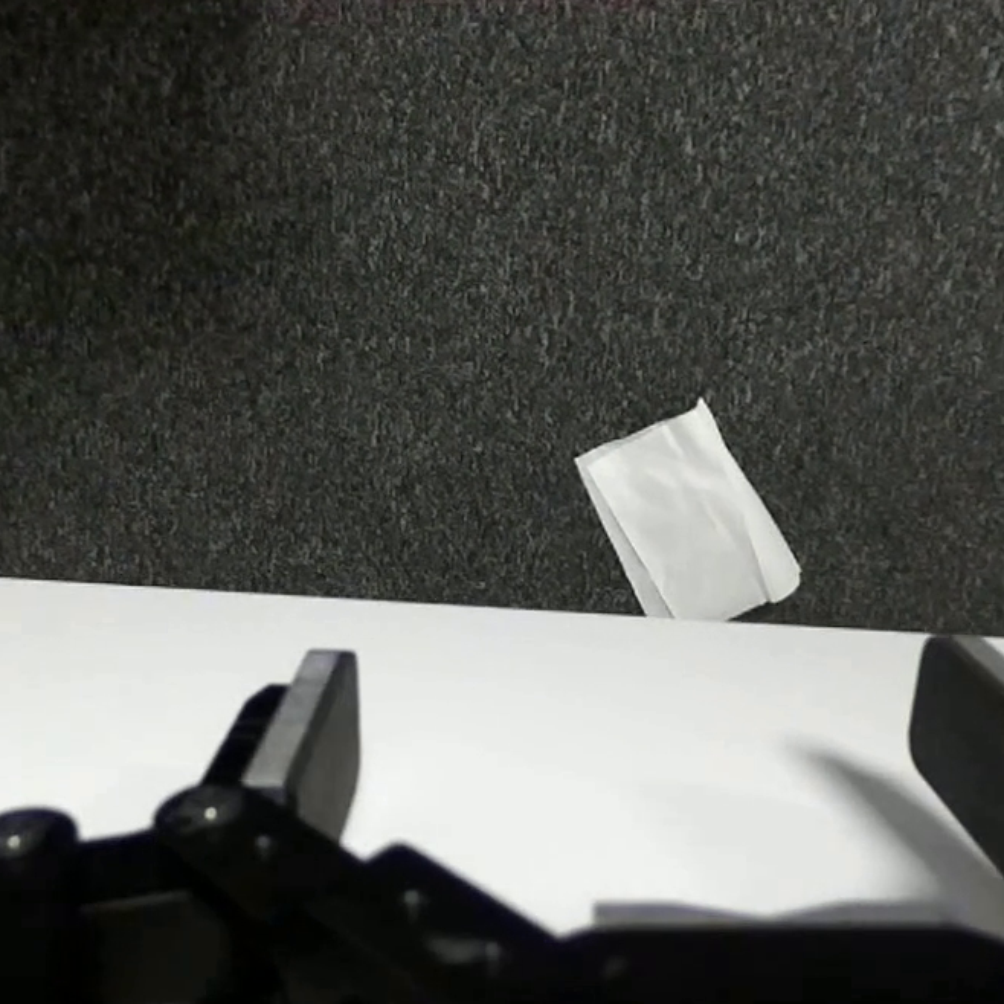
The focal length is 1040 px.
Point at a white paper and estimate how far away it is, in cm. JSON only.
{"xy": [711, 566], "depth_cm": 96.7}
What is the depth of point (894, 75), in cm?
90.7
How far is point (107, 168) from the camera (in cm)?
89.8
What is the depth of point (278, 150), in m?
0.900
